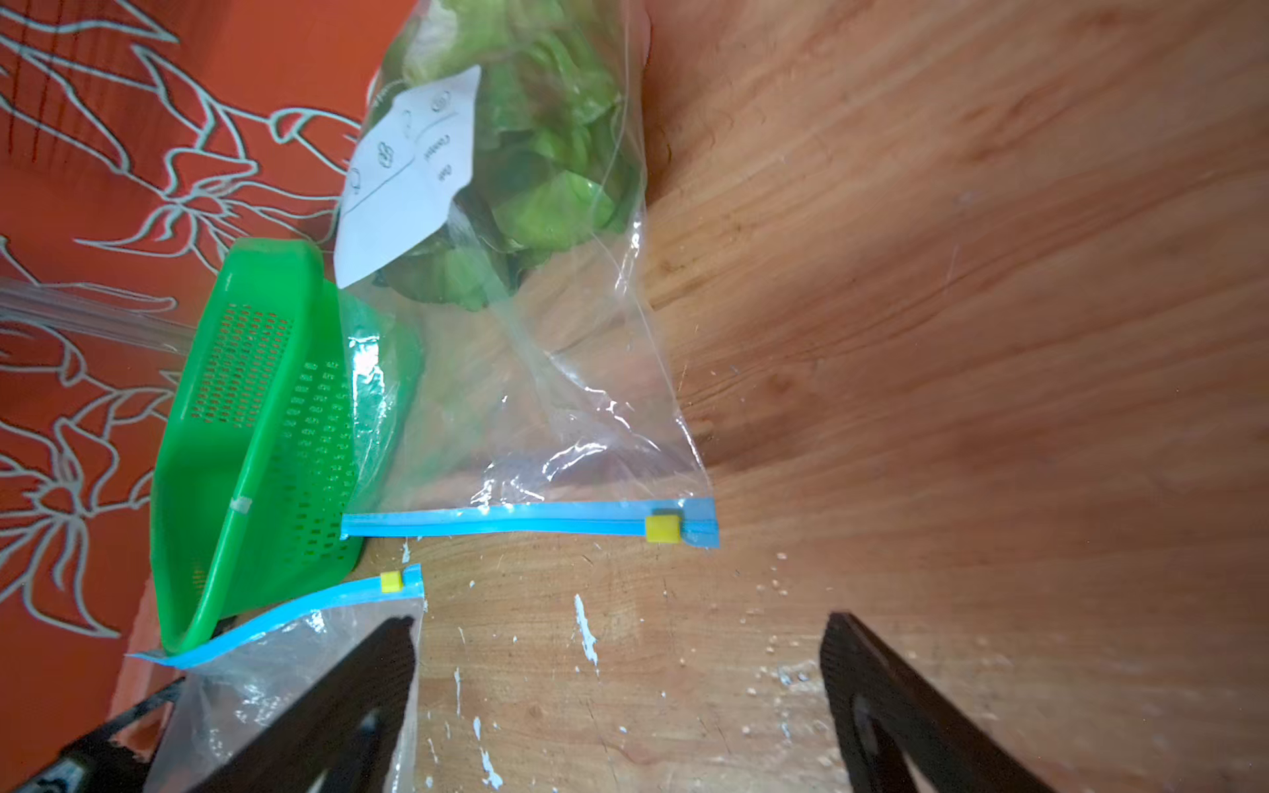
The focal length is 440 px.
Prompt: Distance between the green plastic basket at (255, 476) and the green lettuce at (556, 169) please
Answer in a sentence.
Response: The distance from the green plastic basket at (255, 476) to the green lettuce at (556, 169) is 26.8 centimetres.

